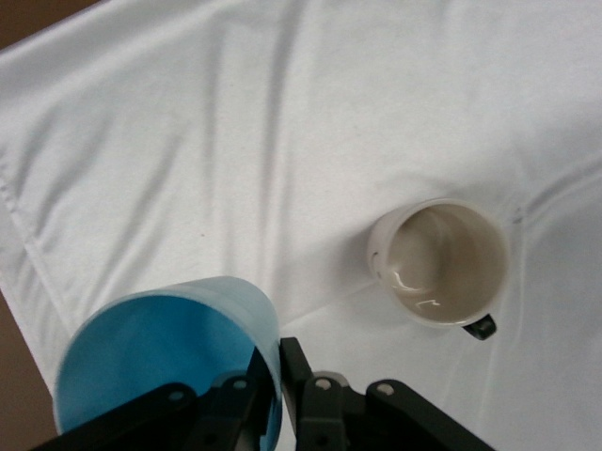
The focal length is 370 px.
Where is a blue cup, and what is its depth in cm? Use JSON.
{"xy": [191, 333], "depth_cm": 20.3}
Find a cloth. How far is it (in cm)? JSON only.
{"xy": [189, 140], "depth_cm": 34.2}
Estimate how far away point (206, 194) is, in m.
0.344
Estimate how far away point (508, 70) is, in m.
0.340
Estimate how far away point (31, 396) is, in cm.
35.5
